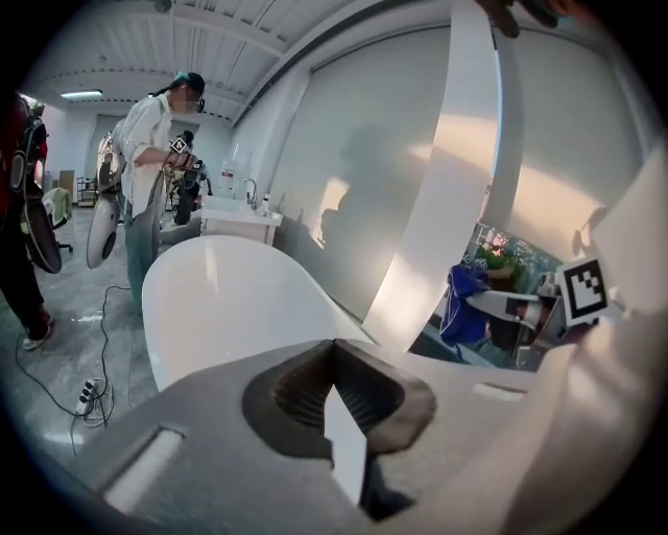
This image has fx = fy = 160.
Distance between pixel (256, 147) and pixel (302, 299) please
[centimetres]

201.7

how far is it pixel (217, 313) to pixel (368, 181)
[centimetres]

98.9

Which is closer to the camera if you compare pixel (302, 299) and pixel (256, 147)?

pixel (302, 299)

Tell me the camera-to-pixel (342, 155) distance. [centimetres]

91.8

